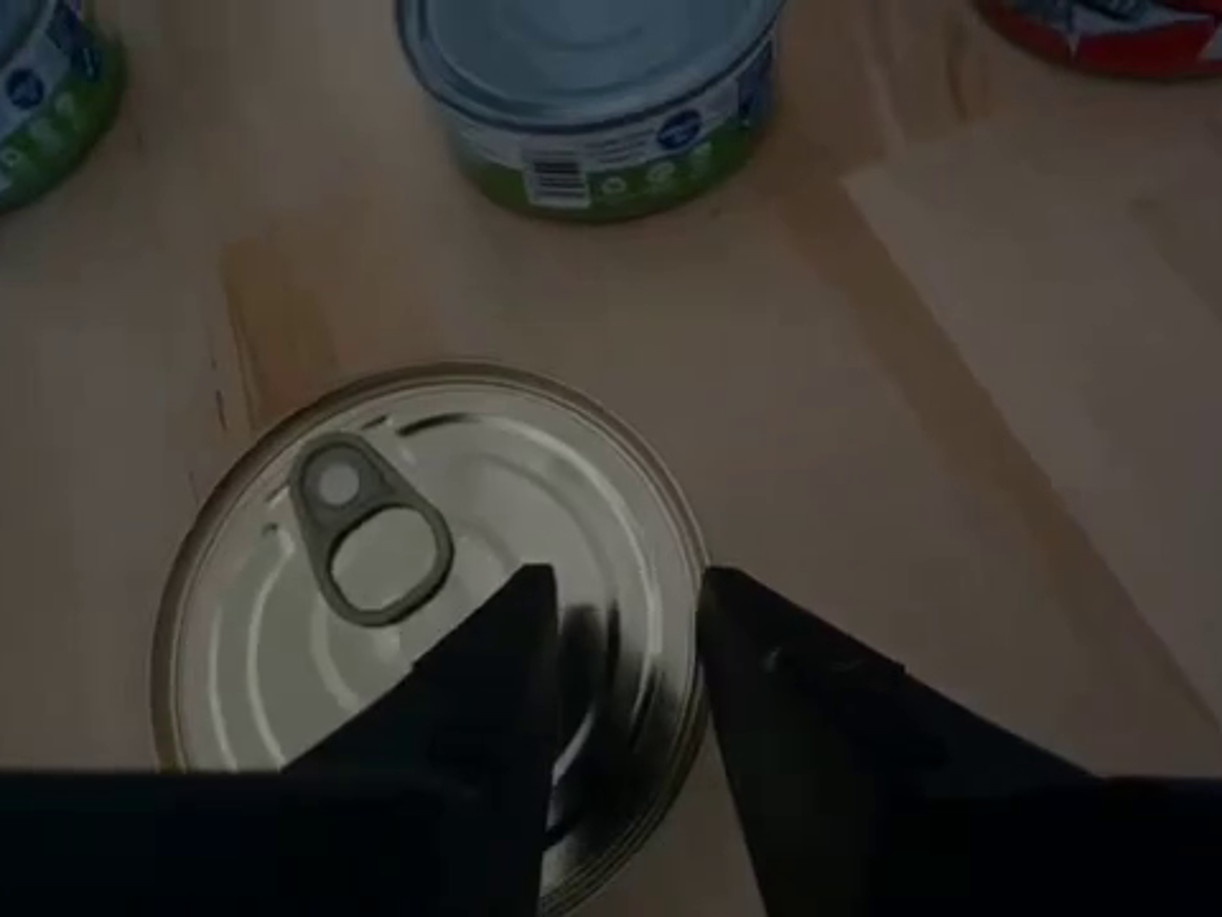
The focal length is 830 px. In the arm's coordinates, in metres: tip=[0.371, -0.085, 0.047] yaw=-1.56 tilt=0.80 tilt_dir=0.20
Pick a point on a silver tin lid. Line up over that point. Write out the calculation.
Silver tin lid: pixel (543, 64)
Where the gripper would land: (674, 675)
Offset right in the picture: about -0.017 m
Offset up in the picture: about 0.115 m
Picture right, in the arm's axes = (cos(yaw), sin(yaw)) = (cos(-1.56), sin(-1.56)) = (0.011, -1.000)
Picture up, in the arm's axes = (-sin(yaw), cos(yaw)) = (1.000, 0.011)
Move = offset right * picture right + offset up * picture up = -0.017 * (0.011, -1.000) + 0.115 * (1.000, 0.011) = (0.115, 0.018) m
New position = tip + move = (0.371, -0.085) + (0.115, 0.018) = (0.486, -0.067) m
Length of the move = sqrt(0.115^2 + 0.018^2) = 0.116 m
Already lined up (within 0.02 m)? 0.116 >= 0.02, so no
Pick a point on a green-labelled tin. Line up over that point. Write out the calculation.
Green-labelled tin: pixel (604, 92)
Where the gripper would land: (674, 675)
Offset right in the picture: about -0.005 m
Offset up in the picture: about 0.106 m
Picture right, in the arm's axes = (cos(yaw), sin(yaw)) = (cos(-1.56), sin(-1.56)) = (0.011, -1.000)
Picture up, in the arm's axes = (-sin(yaw), cos(yaw)) = (1.000, 0.011)
Move = offset right * picture right + offset up * picture up = -0.005 * (0.011, -1.000) + 0.106 * (1.000, 0.011) = (0.106, 0.006) m
New position = tip + move = (0.371, -0.085) + (0.106, 0.006) = (0.477, -0.079) m
Length of the move = sqrt(0.106^2 + 0.006^2) = 0.106 m
Already lined up (within 0.02 m)? 0.106 >= 0.02, so no
